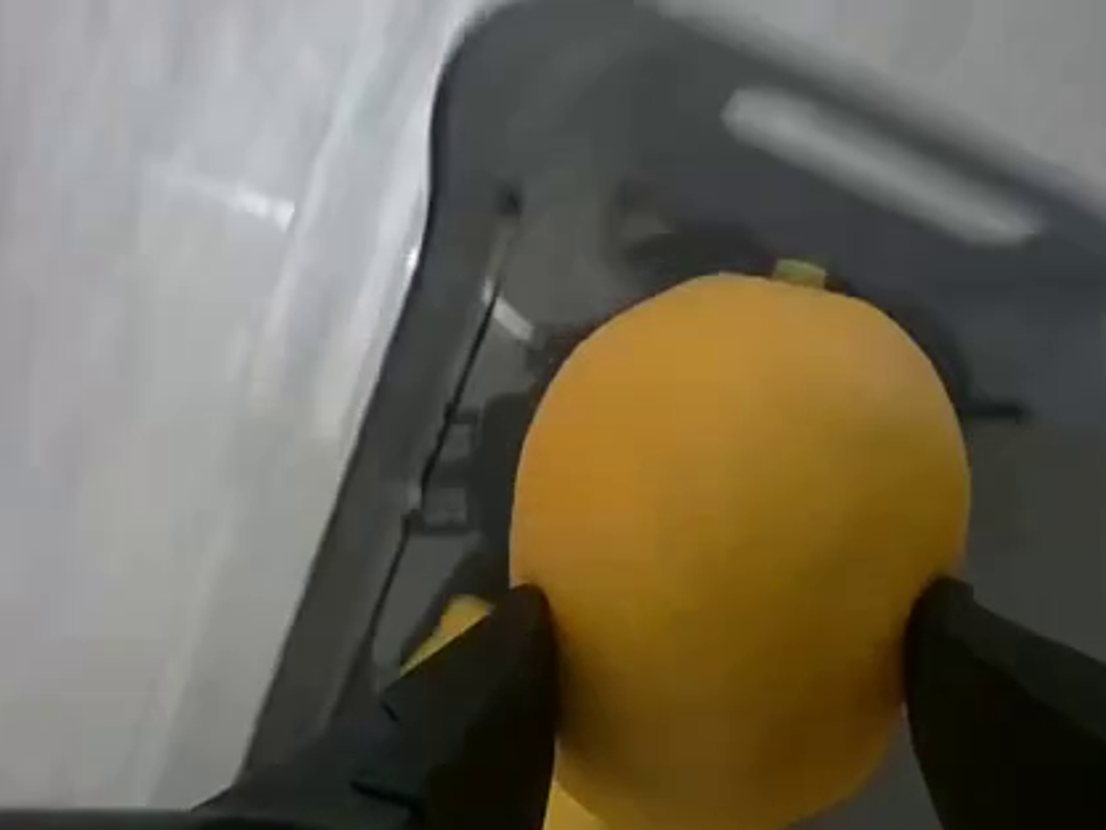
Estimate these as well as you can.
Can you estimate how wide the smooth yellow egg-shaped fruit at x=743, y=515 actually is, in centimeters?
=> 4.8 cm.
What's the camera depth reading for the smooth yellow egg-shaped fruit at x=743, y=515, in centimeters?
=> 9.0 cm.
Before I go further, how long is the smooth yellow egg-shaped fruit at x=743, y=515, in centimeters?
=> 6.9 cm.
